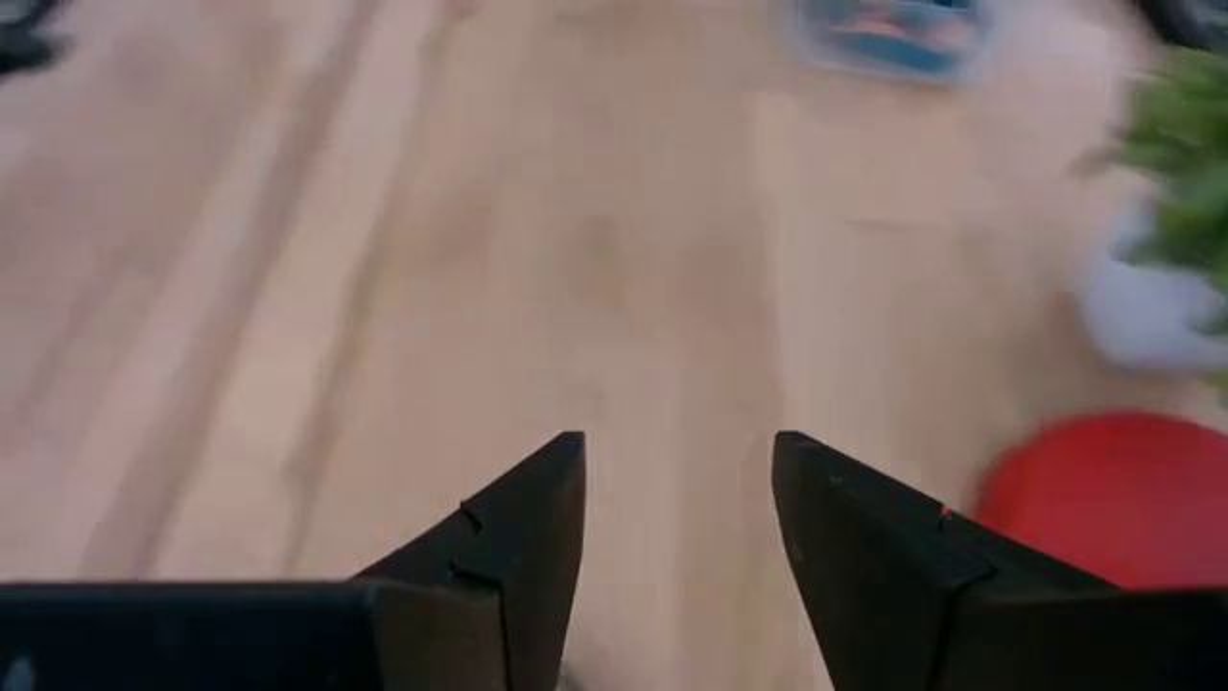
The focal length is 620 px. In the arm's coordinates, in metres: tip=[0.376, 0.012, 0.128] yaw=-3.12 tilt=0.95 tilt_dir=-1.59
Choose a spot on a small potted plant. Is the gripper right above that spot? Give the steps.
Small potted plant: at (1154, 288)
Spot straight below the gripper: (629, 608)
Offset right in the picture ≈ 0.220 m
Offset up in the picture ≈ 0.120 m
Picture right, in the arm's axes = (cos(yaw), sin(yaw)) = (cos(-3.12), sin(-3.12)) = (-1.000, -0.022)
Picture up, in the arm's axes = (-sin(yaw), cos(yaw)) = (0.022, -1.000)
Move = offset right * picture right + offset up * picture up = 0.220 * (-1.000, -0.022) + 0.120 * (0.022, -1.000) = (-0.217, -0.125) m
New position = tip + move = (0.376, 0.012) + (-0.217, -0.125) = (0.159, -0.113) m
Length of the move = sqrt((-0.217)^2 + (-0.125)^2) = 0.250 m
Lined up (within 0.02 m)? 0.250 >= 0.02, so no
